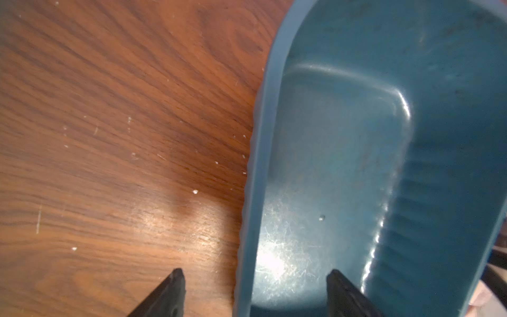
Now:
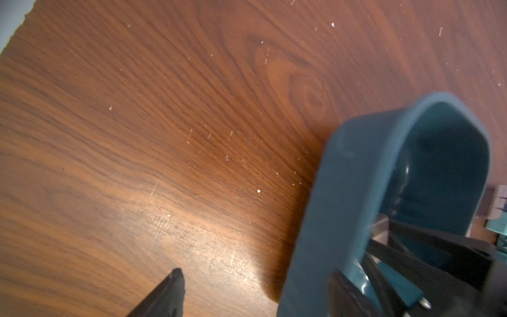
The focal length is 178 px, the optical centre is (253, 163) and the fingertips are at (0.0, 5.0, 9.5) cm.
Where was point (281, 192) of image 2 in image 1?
[229, 186]
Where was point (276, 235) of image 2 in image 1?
[235, 243]
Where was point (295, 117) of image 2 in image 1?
[223, 75]
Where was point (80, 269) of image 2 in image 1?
out of view
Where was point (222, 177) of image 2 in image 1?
[135, 183]
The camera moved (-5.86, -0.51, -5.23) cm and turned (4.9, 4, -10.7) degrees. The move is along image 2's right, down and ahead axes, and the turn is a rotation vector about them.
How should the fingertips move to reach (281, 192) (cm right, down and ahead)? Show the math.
Same point in image 1: (229, 186)
Lens distortion: small
Without the rotation = (229, 186) rotated by (-4.9, -4, 10.7) degrees = (210, 196)
Shift in x = 210 - 281 = -71 px
Pixels from centre = 210 - 253 = -43 px
Depth = (focal length * move right - pixels from centre * move ahead) / shift = (178 * (-5.86) - (-43) * (-5.23)) / (-71) = (-1043.08 - 224.89) / (-71) = -1267.97 / (-71) = 17.9 cm
Right of the camera ~ 2.8 cm
Down from the camera ~ 2.7 cm
From the fingertips = (right, down, depth) - fingertips = (2.8, 2.7, 17.9) - (0.0, 5.0, 9.5) = (2.8, -2.3, 8.4) cm
Would closing now pinch that exact spot? no
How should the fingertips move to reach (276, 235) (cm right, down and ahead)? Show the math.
Same point in image 1: (235, 243)
Lens distortion: small
Without the rotation = (235, 243) rotated by (-4.9, -4, 10.7) degrees = (204, 257)
Shift in x = 204 - 276 = -72 px
Pixels from centre = 204 - 253 = -49 px
Depth = (focal length * move right - pixels from centre * move ahead) / shift = (178 * (-5.86) - (-49) * (-5.23)) / (-72) = (-1043.08 - 256.27) / (-72) = -1299.35 / (-72) = 18.0 cm
Right of the camera ~ 2.4 cm
Down from the camera ~ 6.9 cm
From the fingertips = (right, down, depth) - fingertips = (2.4, 6.9, 18.0) - (0.0, 5.0, 9.5) = (2.4, 1.9, 8.5) cm
Would closing now pinch that exact spot? no
